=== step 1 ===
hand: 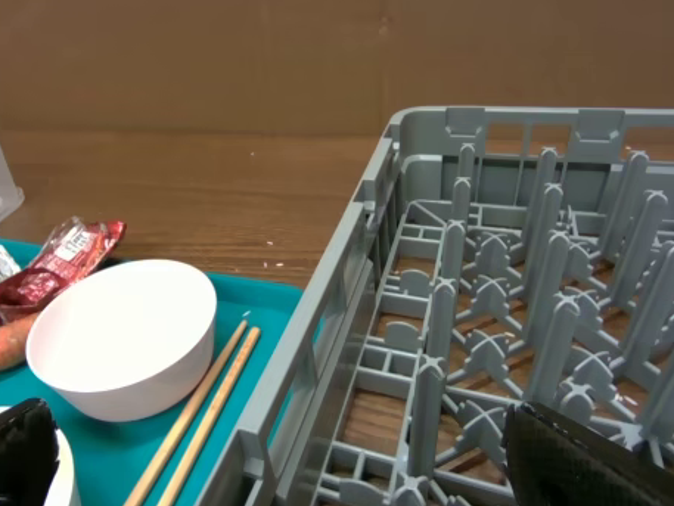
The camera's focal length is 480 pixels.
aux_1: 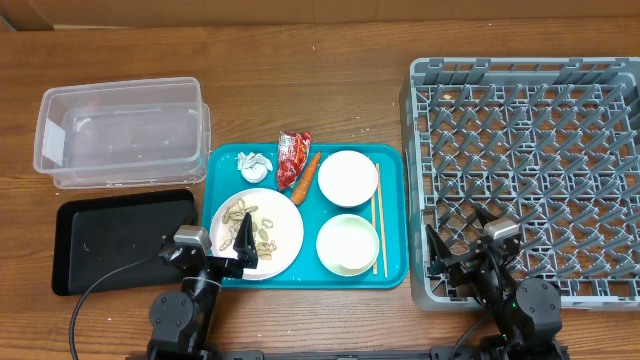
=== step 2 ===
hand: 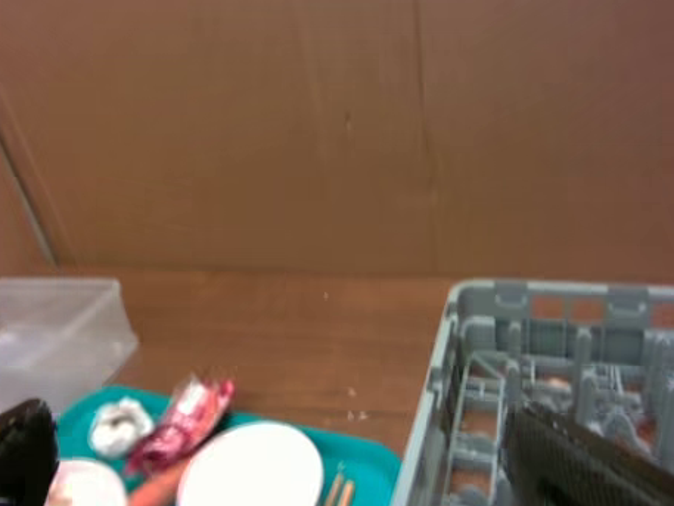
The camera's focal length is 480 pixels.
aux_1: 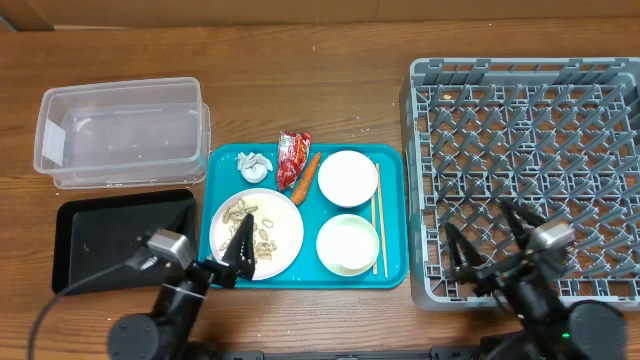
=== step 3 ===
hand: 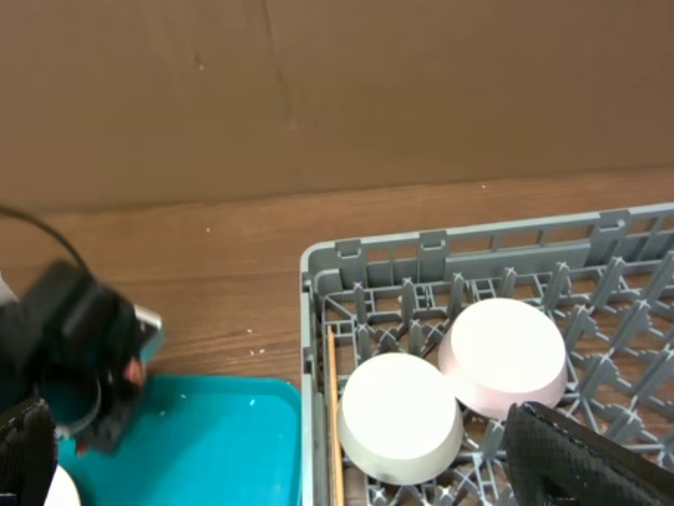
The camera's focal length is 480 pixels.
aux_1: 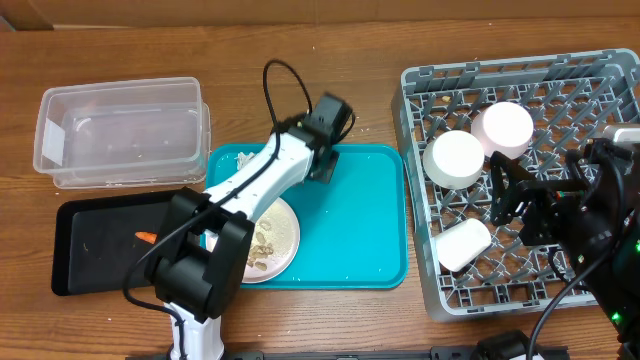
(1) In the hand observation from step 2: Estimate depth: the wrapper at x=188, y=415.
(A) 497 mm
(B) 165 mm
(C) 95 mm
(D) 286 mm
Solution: A
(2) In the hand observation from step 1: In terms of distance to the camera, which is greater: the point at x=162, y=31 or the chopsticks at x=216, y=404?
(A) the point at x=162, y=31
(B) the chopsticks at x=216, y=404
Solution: A
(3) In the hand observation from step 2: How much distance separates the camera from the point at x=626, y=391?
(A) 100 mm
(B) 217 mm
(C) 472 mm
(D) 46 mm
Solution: C
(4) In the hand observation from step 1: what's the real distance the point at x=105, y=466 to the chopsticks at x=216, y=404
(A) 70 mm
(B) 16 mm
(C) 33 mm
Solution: A
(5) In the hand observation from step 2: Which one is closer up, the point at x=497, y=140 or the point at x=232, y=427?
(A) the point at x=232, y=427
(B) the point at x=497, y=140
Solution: A
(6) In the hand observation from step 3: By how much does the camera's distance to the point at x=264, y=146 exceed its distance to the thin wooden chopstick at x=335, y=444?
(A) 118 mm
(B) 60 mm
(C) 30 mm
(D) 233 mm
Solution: D
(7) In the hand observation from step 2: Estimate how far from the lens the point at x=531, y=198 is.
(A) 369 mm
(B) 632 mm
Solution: B
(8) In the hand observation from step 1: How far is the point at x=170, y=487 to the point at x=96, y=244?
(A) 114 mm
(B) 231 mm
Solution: B
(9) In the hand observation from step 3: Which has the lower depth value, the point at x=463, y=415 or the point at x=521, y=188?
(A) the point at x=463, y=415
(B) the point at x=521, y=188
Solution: A
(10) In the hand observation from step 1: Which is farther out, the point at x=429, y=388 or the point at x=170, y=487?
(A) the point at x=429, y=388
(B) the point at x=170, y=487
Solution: B
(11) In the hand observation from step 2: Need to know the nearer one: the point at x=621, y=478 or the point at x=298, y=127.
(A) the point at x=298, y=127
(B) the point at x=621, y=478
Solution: B
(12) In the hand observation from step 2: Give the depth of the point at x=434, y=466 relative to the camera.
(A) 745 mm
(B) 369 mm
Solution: B
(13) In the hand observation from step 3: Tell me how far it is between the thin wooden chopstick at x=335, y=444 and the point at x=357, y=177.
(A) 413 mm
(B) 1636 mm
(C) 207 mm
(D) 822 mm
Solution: A
